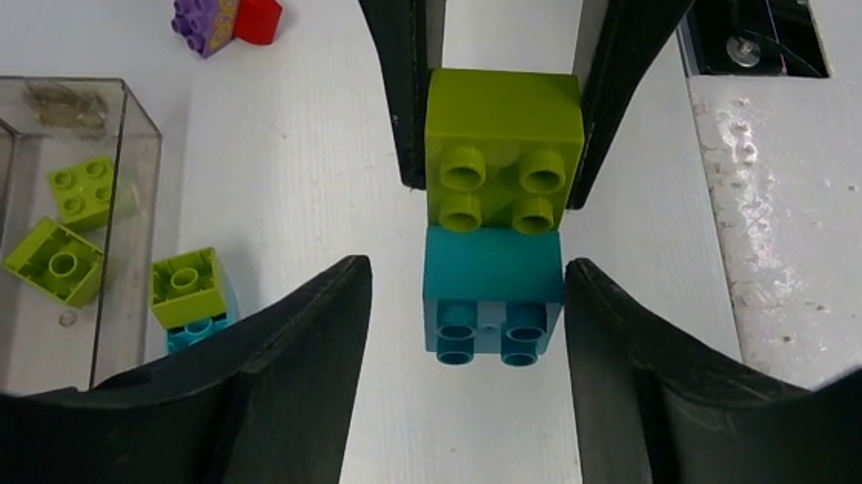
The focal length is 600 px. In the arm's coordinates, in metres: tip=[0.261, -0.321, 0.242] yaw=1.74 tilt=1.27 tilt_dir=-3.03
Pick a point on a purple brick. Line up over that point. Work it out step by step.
Purple brick: at (206, 6)
Where the gripper would land: (463, 270)
Error right in the image ≈ -0.132 m
Error up in the image ≈ 0.196 m
Image right, in the arm's axes = (cos(yaw), sin(yaw)) = (cos(1.74), sin(1.74)) = (-0.168, 0.986)
Image up, in the arm's axes = (-sin(yaw), cos(yaw)) = (-0.986, -0.168)
Move = error right * image right + error up * image up = -0.132 * (-0.168, 0.986) + 0.196 * (-0.986, -0.168) = (-0.171, -0.163) m
New position = tip + move = (0.261, -0.321) + (-0.171, -0.163) = (0.090, -0.484) m
Distance to move = sqrt((-0.171)^2 + (-0.163)^2) = 0.236 m
Lined up before the move (within 0.02 m)? 0.236 >= 0.02, so no
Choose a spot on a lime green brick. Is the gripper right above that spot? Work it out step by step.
Lime green brick: at (503, 129)
Where the gripper would land: (463, 270)
Error right in the image ≈ 0.001 m
Error up in the image ≈ 0.016 m
Image right, in the arm's axes = (cos(yaw), sin(yaw)) = (cos(1.74), sin(1.74)) = (-0.168, 0.986)
Image up, in the arm's axes = (-sin(yaw), cos(yaw)) = (-0.986, -0.168)
Move = error right * image right + error up * image up = 0.001 * (-0.168, 0.986) + 0.016 * (-0.986, -0.168) = (-0.016, -0.002) m
New position = tip + move = (0.261, -0.321) + (-0.016, -0.002) = (0.245, -0.323) m
Distance to move = sqrt((-0.016)^2 + (-0.002)^2) = 0.016 m
Lined up (within 0.02 m)? 0.016 < 0.02, so yes
